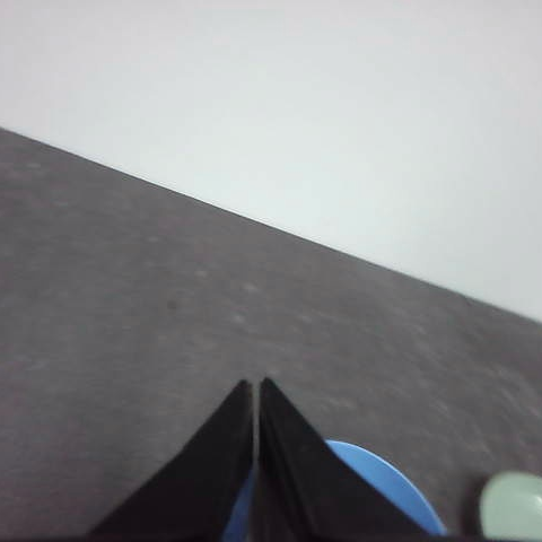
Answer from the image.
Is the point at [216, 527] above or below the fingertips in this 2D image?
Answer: below
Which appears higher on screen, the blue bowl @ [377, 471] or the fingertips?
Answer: the fingertips
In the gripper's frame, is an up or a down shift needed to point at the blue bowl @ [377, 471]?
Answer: down
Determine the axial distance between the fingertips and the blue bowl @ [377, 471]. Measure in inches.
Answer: 8.6 in
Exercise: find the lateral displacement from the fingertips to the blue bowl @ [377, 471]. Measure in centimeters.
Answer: right 9.4 cm
